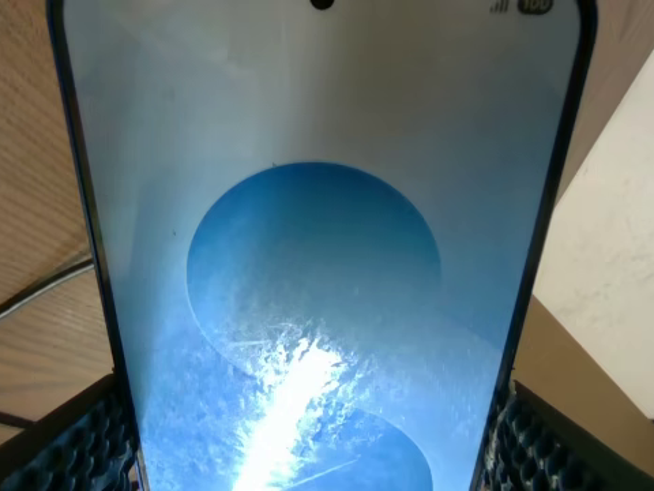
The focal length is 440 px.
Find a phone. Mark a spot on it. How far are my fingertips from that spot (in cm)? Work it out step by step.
Where the fingertips would meet: at (314, 402), depth ≈ 9.5 cm
Phone: at (319, 138), depth ≈ 6.9 cm
Ahead = object depth - fingertip depth = 6.9 - 9.5 = -2.6 cm
Right of the fingertips ≈ 0.1 cm
Down from the fingertips ≈ -5.0 cm
Straight-line distance = sqrt(ahead^2 + right^2 + down^2) = sqrt((-2.6)^2 + 0.1^2 + (-5.0)^2) = 5.6 cm
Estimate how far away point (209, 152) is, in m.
0.069
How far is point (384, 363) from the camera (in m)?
0.082
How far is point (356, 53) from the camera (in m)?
0.065
